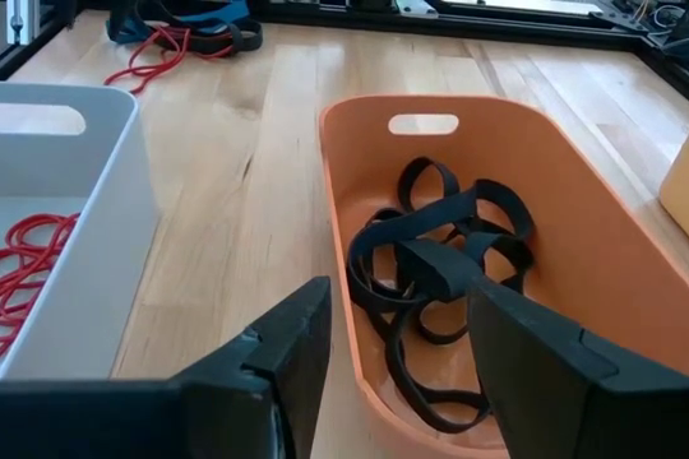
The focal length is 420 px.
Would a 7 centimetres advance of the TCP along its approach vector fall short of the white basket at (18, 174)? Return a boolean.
True
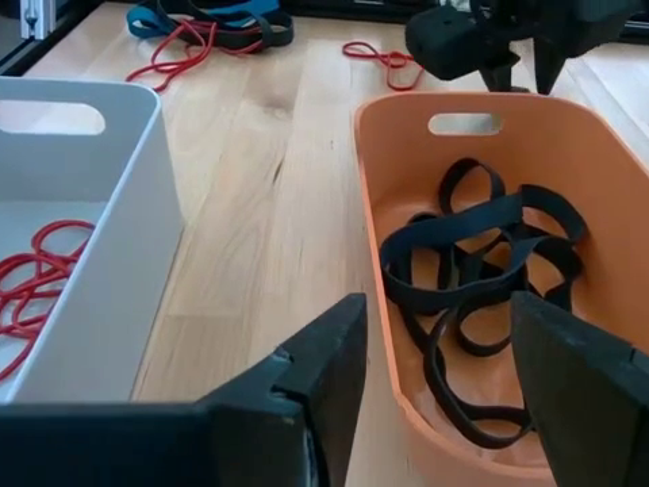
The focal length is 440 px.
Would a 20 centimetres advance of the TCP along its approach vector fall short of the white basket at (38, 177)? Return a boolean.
False
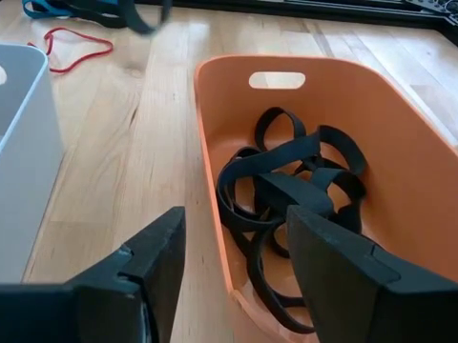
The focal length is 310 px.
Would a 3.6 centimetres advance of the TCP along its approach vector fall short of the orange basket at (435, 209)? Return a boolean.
True
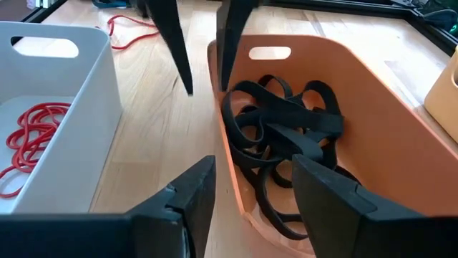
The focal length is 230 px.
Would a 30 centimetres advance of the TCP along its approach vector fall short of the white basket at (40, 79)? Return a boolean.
False
